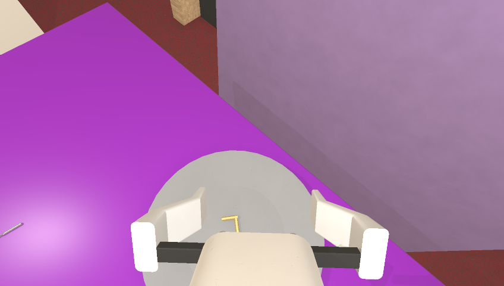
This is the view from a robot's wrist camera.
Is the hex key @ (235, 221) leftwards compared to the claw? Return a boolean.
=> True
Is the tool tip left of the plate @ (240, 195)? Return a boolean.
=> False
right shift needed to reach the drill bit @ (11, 229)? Return a boolean.
=> False
Distance from the jaw tips to the plate @ (240, 195) along the approach axis? A rough figure will do.
=> 203 millimeters.
Please report the distance between the lens and the spot at pixel (197, 164). A rough figure will do.
=> 397 millimeters.
Measured only along the gripper's pointing direction, how far away from the fingertips is the spot at pixel (129, 215)? A rough figure will do.
=> 166 millimeters.
